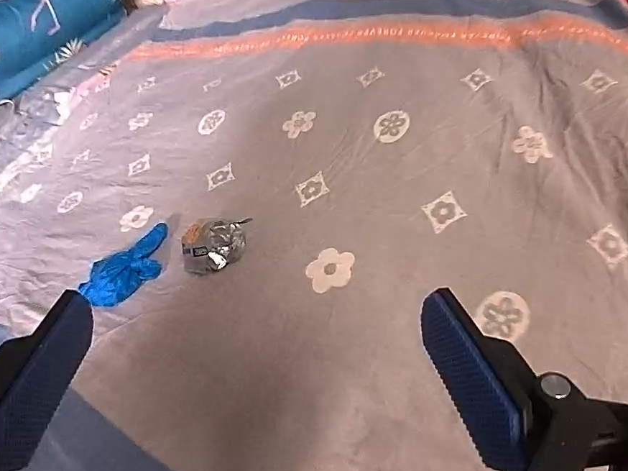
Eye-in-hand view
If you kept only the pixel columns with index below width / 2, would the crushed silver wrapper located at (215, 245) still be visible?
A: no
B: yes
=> B
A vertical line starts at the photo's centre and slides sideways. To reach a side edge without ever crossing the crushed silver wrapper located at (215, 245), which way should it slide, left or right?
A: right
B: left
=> A
